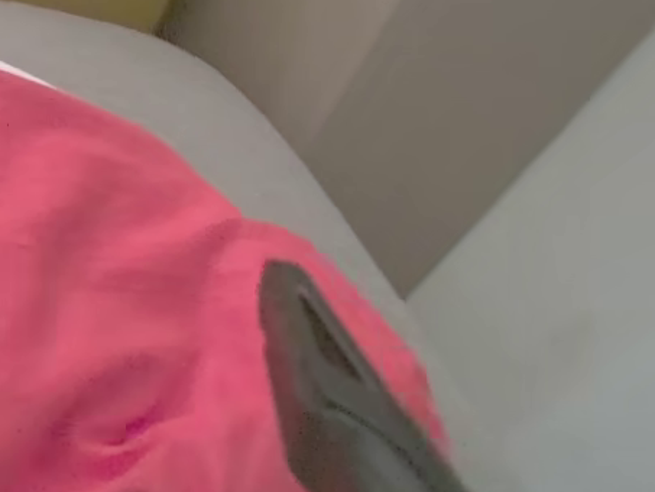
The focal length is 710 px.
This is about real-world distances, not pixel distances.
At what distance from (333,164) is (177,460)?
0.389 metres

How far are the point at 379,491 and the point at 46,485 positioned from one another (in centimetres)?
8.0

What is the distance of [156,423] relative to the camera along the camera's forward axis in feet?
0.488

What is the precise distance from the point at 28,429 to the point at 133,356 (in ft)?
0.100

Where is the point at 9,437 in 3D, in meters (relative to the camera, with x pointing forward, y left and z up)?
(0.123, 0.057, -0.036)

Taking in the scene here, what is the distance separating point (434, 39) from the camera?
474 mm

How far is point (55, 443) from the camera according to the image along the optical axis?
5.21 inches

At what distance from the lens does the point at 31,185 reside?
0.156 meters

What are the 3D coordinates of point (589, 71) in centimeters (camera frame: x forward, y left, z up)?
(58.1, -18.0, 12.5)

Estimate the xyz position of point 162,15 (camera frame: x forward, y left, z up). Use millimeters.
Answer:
(570, 131, 190)

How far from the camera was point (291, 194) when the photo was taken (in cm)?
38.4

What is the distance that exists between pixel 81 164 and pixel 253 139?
9.54 inches

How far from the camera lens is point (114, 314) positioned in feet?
0.511

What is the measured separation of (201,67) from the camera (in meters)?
0.461

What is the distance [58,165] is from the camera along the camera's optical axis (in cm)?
16.6

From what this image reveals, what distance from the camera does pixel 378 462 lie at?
79 mm
